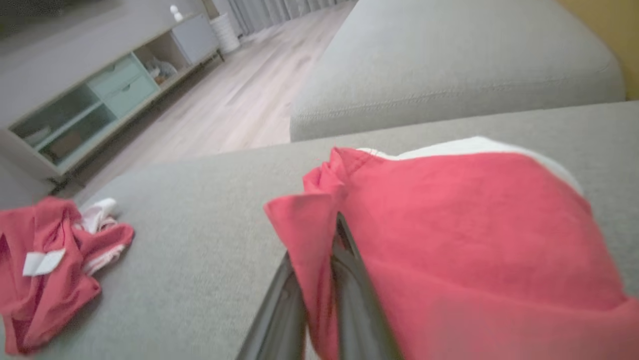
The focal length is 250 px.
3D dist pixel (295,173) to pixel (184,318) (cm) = 17.7
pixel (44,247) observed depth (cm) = 25.9
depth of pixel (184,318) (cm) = 20.0
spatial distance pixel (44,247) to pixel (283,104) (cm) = 126.0
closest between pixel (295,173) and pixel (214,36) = pixel (295,173)
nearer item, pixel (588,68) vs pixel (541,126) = pixel (541,126)
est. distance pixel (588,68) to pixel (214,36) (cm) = 299.2
